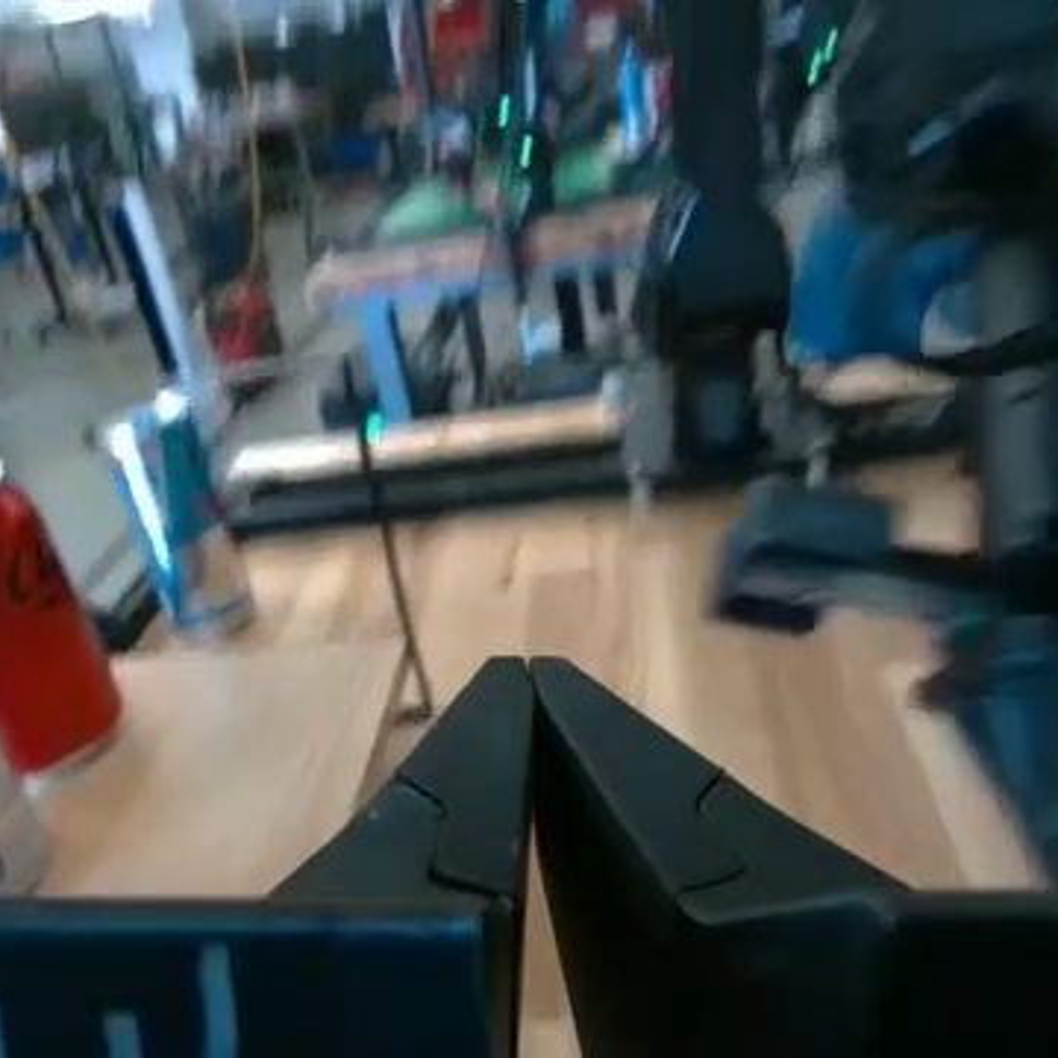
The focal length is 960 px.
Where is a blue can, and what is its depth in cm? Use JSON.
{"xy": [154, 439], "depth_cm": 52.6}
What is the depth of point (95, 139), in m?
4.021
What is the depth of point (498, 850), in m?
0.063
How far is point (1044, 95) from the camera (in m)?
0.226
